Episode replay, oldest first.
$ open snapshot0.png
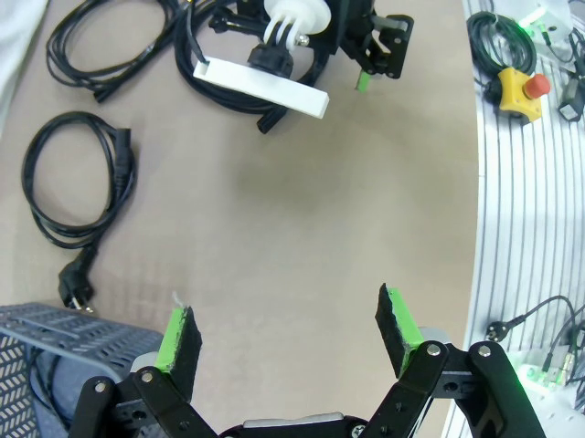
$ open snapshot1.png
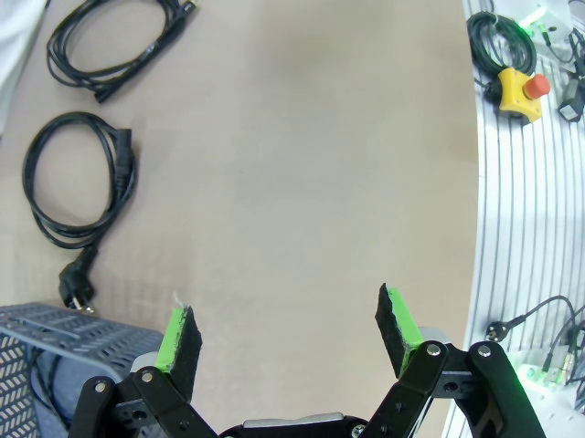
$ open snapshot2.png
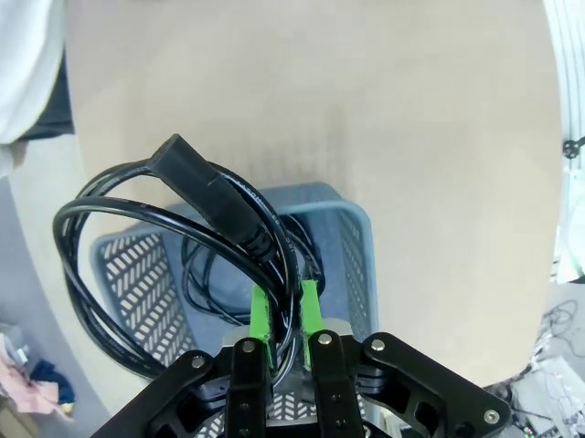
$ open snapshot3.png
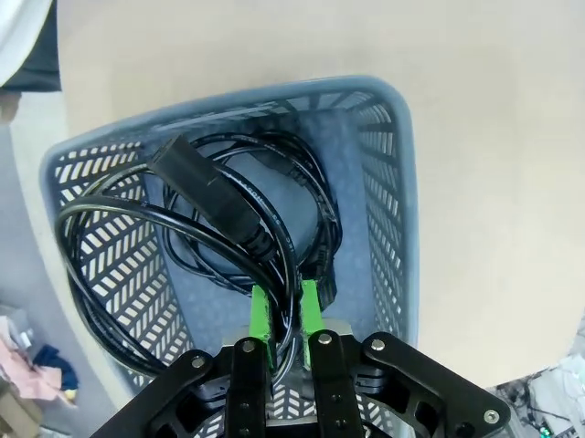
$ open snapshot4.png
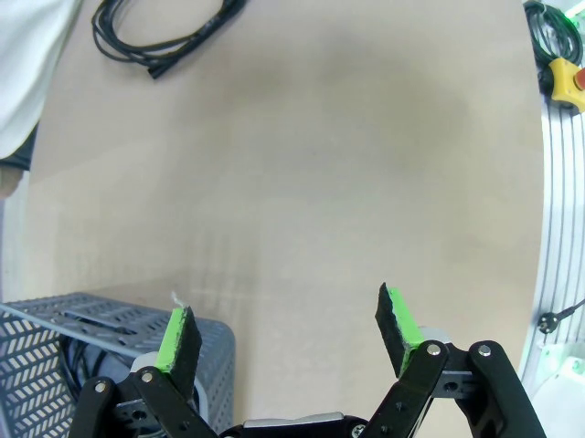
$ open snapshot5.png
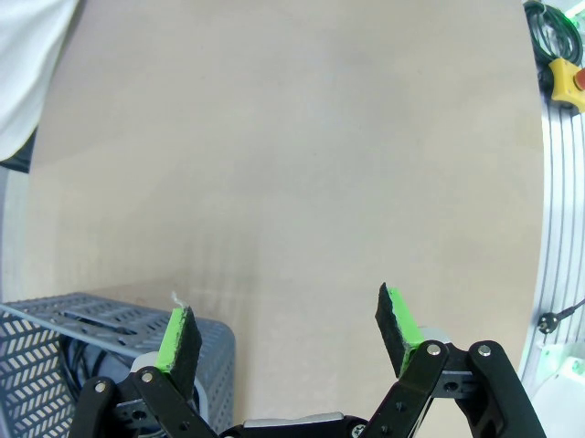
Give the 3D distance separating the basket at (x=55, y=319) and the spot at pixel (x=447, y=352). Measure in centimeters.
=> 25.4
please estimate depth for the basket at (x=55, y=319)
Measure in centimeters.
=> 19.8
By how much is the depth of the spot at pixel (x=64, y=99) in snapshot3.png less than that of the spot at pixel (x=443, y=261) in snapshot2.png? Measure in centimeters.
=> 9.7
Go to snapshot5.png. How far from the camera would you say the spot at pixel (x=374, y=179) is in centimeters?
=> 29.7
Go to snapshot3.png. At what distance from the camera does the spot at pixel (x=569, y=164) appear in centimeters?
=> 26.0
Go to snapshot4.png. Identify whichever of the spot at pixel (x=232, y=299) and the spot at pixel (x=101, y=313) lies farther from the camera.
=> spot at pixel (x=232, y=299)
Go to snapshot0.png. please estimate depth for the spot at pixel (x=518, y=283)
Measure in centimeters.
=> 46.8
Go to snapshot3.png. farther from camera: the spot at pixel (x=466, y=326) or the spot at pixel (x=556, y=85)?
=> spot at pixel (x=466, y=326)
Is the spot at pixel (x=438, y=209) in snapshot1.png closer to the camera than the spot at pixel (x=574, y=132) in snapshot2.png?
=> Yes
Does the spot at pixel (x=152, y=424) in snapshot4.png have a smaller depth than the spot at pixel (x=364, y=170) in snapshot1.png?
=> Yes
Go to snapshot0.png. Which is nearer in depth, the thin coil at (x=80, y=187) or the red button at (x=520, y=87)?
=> thin coil
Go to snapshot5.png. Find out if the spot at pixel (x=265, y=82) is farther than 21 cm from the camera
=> Yes
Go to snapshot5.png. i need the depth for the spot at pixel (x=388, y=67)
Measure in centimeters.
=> 29.7
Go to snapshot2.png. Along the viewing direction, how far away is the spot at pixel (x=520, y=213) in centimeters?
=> 34.9
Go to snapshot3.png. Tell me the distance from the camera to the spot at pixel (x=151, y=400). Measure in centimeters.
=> 8.1
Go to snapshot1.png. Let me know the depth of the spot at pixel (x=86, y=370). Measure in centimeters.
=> 29.6
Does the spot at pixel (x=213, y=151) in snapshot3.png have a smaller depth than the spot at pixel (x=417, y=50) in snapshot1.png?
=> Yes
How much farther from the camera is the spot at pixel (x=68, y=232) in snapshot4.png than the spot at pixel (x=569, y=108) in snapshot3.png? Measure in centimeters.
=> 7.0
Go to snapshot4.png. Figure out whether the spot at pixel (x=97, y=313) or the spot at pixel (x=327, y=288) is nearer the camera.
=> spot at pixel (x=97, y=313)
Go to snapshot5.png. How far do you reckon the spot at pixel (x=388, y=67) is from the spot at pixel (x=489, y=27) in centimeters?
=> 15.4
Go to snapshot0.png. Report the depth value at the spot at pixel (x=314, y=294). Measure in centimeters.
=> 31.4
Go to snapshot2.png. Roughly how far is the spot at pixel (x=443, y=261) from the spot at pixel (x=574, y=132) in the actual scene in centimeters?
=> 41.5
